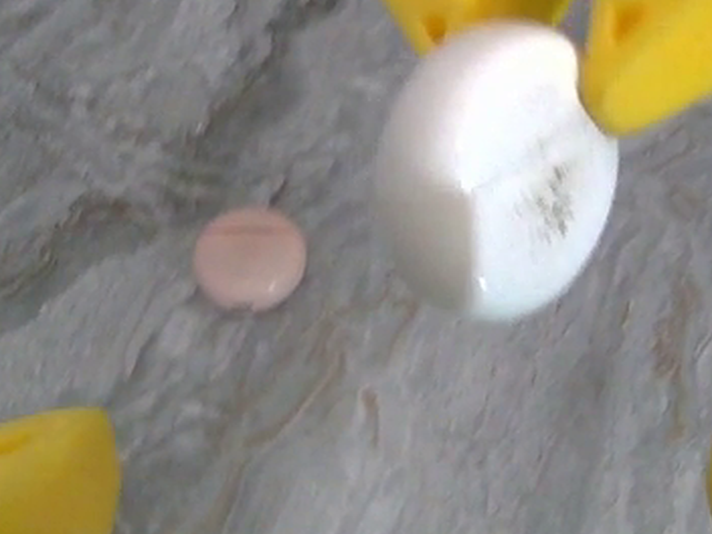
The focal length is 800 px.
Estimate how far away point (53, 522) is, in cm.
7.6
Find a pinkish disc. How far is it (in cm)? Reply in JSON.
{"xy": [249, 259], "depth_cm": 33.8}
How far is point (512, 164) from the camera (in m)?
0.117
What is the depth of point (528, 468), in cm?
29.3
